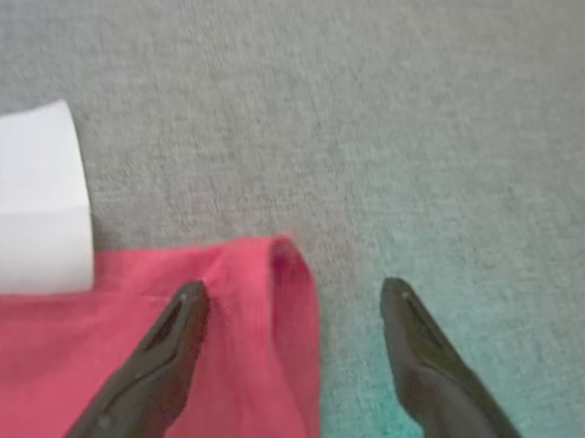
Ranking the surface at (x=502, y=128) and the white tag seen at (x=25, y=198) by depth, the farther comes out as the surface at (x=502, y=128).
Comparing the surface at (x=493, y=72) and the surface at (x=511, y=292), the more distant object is the surface at (x=493, y=72).
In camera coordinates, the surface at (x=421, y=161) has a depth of 137mm.
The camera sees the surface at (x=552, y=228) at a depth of 136mm.
